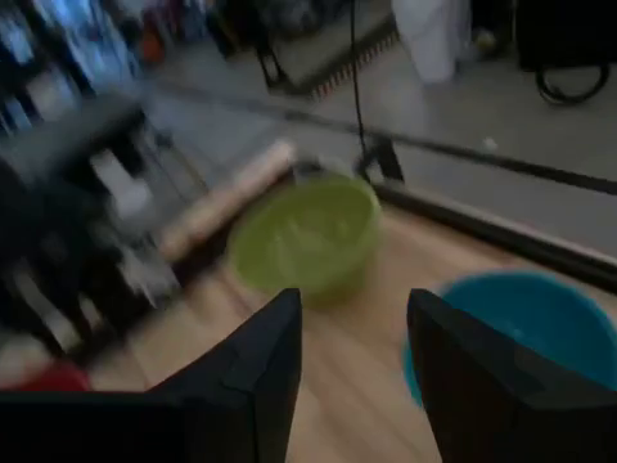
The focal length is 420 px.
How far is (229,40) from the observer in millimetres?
4187

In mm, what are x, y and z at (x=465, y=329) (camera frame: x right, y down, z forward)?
(30, 18, 78)

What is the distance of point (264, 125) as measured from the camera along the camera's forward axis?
290.3 centimetres

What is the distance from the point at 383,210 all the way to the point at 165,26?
4.679 meters

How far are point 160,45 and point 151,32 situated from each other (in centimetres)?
14.9

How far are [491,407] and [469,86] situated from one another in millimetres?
2689

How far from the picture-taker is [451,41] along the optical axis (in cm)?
245.9

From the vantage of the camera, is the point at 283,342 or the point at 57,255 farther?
the point at 57,255

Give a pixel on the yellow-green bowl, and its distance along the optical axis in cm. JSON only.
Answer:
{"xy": [309, 238], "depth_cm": 56.5}

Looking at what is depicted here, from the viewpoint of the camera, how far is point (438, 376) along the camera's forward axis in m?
0.082

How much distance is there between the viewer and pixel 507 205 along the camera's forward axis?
169.5cm

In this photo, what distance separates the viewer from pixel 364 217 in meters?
0.506

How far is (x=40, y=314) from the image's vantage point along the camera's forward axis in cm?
38.6

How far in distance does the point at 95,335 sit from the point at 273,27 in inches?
166.32

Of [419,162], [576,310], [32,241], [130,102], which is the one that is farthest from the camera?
[419,162]

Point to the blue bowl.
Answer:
[514,336]

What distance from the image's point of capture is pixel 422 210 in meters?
0.548

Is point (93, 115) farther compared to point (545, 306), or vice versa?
point (93, 115)

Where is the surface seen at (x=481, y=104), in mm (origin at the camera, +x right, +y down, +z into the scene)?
(942, -689, 2253)
